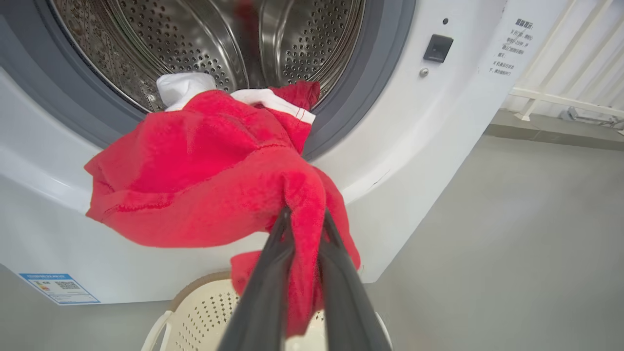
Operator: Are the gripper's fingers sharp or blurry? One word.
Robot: Blurry
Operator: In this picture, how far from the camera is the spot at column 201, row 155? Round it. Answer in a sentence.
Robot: The spot at column 201, row 155 appears at a camera distance of 15 cm.
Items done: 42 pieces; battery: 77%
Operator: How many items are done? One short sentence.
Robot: 42 pieces are done.
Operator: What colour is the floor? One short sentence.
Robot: The floor is grey.
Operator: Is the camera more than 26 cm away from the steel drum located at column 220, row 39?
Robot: Yes.
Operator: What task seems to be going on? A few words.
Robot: Moving laundry at a washing machine
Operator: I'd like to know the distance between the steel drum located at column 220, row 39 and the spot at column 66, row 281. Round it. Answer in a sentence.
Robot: The estimated distance from the spot at column 66, row 281 to the steel drum located at column 220, row 39 is 48 cm.
